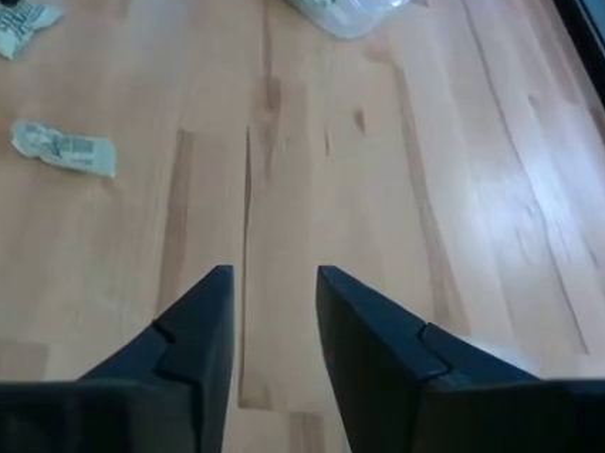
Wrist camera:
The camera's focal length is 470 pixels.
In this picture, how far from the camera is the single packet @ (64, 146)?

24.3 centimetres

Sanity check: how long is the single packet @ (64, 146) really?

5.3 centimetres

